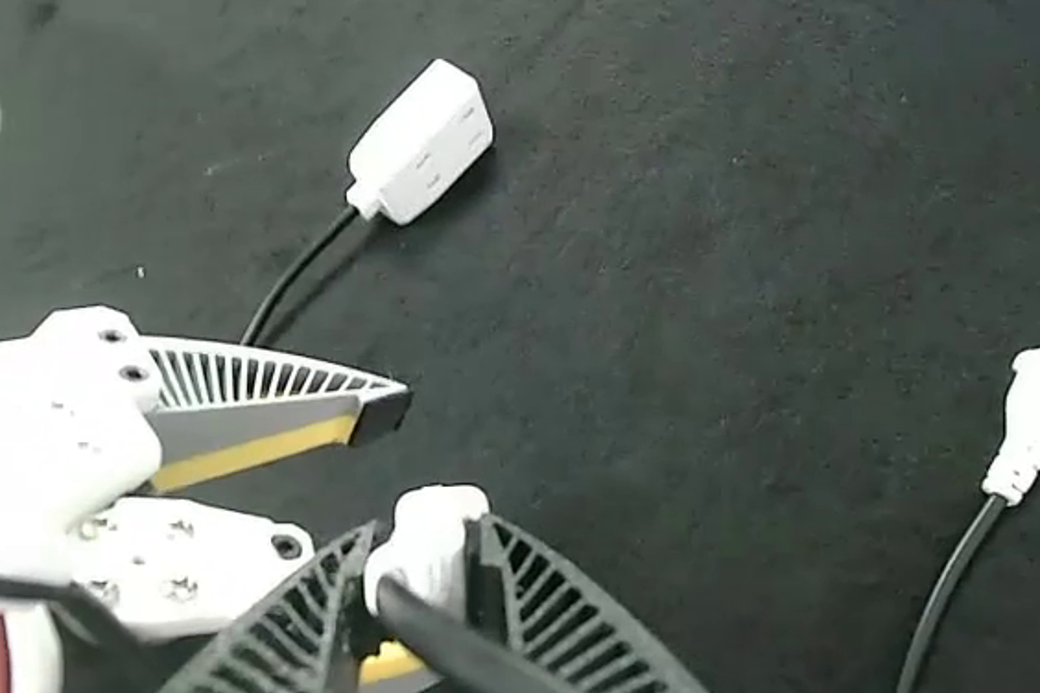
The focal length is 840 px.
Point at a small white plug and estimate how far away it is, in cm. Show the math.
Location: (436, 129)
Edge pixels: (355, 210), (478, 87)
Size in the image = √((478 − 355)² + (210 − 87)²) = 174 px
Real size ≈ 5.8 cm
Distance = focal length × real size ÷ size in the image = 840 × 5.8 ÷ 174 = 28.0 cm
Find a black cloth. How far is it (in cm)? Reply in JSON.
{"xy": [710, 323], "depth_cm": 24.8}
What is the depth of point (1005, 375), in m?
0.223
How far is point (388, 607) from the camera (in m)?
0.111
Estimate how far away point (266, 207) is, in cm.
31.0
